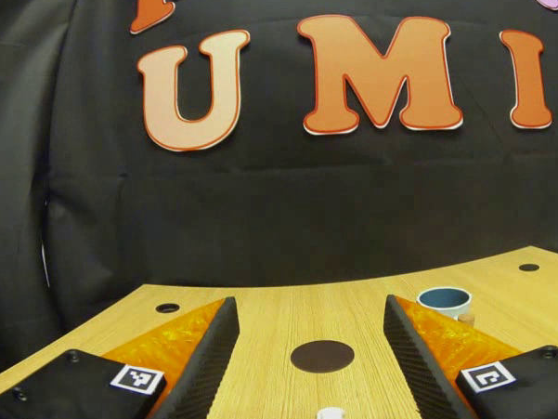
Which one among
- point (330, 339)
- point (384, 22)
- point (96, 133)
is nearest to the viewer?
point (330, 339)

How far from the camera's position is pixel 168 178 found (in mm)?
712

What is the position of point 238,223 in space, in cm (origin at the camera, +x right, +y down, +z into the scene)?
(-10.0, 3.9, 71.9)

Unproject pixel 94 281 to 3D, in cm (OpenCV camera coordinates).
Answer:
(-50.8, 23.5, 68.0)

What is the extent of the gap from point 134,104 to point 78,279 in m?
0.547

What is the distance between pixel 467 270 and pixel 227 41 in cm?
83.1

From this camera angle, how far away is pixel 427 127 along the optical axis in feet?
2.015

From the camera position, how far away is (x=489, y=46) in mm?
511

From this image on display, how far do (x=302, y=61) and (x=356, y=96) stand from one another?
0.530 ft

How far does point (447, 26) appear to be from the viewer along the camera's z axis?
534mm

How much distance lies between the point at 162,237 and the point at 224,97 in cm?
43.3

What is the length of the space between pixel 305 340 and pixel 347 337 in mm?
60

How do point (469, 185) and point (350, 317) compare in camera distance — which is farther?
point (469, 185)

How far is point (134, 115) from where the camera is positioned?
685 mm

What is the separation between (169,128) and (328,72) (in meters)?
0.411

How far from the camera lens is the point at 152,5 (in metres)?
0.586

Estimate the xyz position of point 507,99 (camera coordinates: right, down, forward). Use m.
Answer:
(0.565, -0.298, 0.529)

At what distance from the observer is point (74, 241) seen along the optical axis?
0.651 m

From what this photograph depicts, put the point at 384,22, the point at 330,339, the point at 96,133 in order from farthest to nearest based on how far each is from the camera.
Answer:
1. the point at 96,133
2. the point at 384,22
3. the point at 330,339

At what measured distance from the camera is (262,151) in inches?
26.60

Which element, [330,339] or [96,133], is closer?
[330,339]

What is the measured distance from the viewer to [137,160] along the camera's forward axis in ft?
2.329

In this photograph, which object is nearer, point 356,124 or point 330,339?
point 330,339
